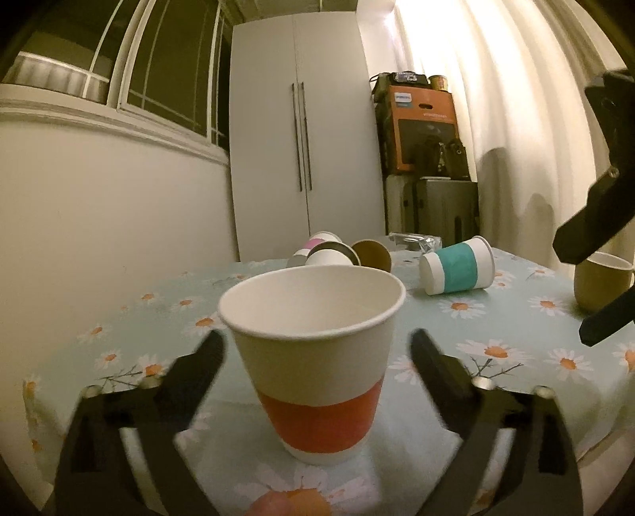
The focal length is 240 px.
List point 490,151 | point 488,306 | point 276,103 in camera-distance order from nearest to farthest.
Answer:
point 488,306 < point 490,151 < point 276,103

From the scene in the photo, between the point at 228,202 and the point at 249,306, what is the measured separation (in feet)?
5.289

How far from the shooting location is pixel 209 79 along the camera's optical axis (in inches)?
43.89

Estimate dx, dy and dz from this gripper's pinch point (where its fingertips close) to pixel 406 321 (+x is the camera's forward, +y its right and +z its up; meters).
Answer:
(0.107, 0.090, -0.022)

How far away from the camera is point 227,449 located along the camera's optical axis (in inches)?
4.05

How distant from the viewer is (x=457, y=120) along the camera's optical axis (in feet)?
3.460

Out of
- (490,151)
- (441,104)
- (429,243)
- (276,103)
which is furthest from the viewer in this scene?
(276,103)

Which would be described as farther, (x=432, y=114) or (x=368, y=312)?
(x=432, y=114)

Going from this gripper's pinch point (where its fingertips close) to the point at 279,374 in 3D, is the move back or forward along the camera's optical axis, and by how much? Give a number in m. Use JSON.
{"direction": "back", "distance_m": 0.060}

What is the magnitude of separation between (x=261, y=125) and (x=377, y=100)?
786mm

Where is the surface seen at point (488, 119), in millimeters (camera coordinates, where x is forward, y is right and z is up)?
(774, 776, 671)

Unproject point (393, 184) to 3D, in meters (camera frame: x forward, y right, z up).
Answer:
(1.375, 0.447, 0.490)

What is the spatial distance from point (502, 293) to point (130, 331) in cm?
48.9

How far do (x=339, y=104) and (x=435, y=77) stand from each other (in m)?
0.663

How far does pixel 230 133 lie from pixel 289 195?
623 mm

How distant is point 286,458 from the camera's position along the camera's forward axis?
0.325 ft

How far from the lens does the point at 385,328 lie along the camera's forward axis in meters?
0.073

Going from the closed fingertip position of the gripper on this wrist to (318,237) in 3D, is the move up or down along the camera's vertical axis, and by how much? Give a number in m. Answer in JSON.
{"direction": "up", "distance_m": 0.083}

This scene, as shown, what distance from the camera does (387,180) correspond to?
4.759ft

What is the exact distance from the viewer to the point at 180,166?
93.4 cm

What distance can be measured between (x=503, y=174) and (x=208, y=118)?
160.5 cm

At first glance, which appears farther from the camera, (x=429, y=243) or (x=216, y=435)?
(x=429, y=243)

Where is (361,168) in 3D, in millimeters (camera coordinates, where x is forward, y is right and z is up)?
(1463, 268, 623)

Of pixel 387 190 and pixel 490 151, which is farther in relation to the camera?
pixel 387 190

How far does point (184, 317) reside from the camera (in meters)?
0.278

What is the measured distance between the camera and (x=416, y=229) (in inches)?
45.64

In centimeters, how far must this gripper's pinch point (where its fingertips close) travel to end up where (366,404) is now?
5.3
